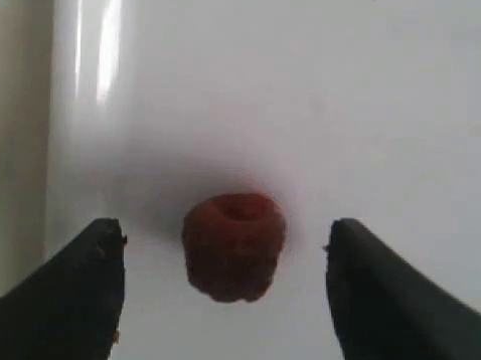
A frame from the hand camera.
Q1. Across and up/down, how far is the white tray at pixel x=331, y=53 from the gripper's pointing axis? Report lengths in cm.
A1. Shift 2.6 centimetres right and 4.5 centimetres up.

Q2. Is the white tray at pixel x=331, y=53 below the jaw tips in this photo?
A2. No.

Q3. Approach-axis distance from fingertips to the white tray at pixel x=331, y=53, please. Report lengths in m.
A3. Approx. 0.022 metres.

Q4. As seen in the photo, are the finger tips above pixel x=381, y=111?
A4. No.

